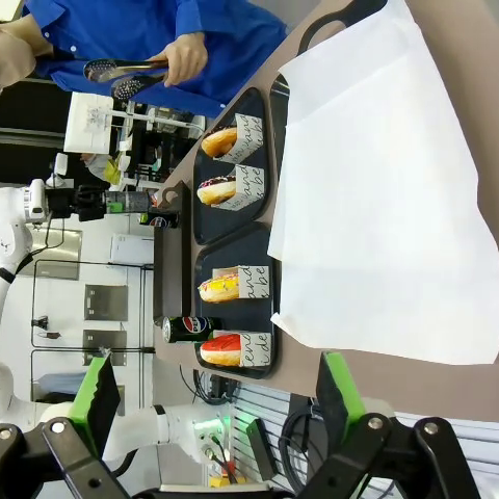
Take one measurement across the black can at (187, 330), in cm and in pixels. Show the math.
Physical size ≈ 10.2 cm
Endpoints: (162, 330), (213, 330)
Size in pixels = 213 - 162 = 51 px
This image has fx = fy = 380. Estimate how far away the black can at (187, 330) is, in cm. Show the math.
Depth = focal length * physical size / size in pixels = 380 * 10.2 / 51 = 76.0 cm
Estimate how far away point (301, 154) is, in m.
0.510
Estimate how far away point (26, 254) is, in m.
0.813
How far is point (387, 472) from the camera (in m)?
0.087
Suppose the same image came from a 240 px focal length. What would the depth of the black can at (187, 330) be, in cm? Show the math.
Depth = focal length * physical size / size in pixels = 240 * 10.2 / 51 = 48.0 cm
